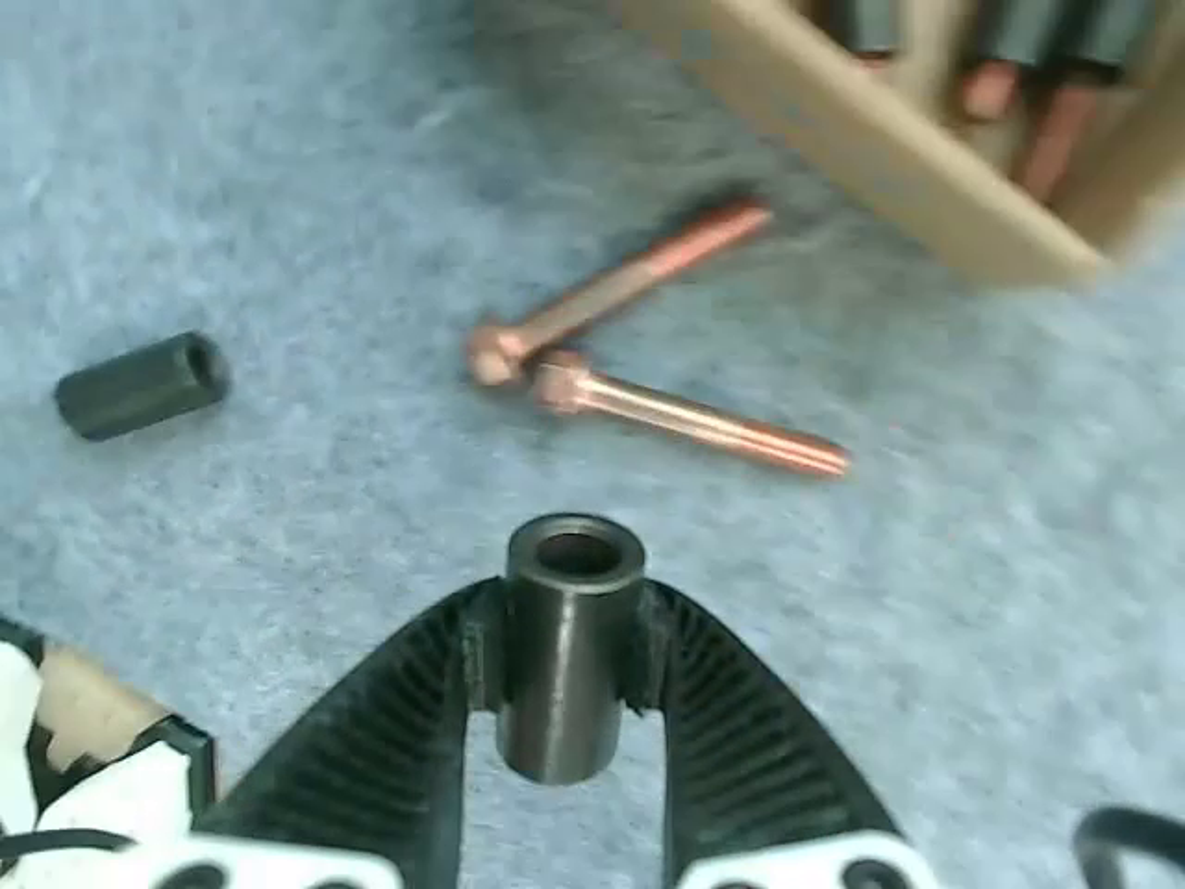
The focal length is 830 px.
Tell me the actual length of the black sleeve at [569, 652]. I need it in metres. A rough figure will do. Answer in JSON.
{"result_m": 0.04}

What gripper opening do I need for the black sleeve at [569, 652] (metres)? A rough figure will do. Answer in JSON.
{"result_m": 0.03}

How far away from the viewer does the black sleeve at [569, 652] sit (metres)? A rough figure will do. Answer in JSON.
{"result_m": 0.11}

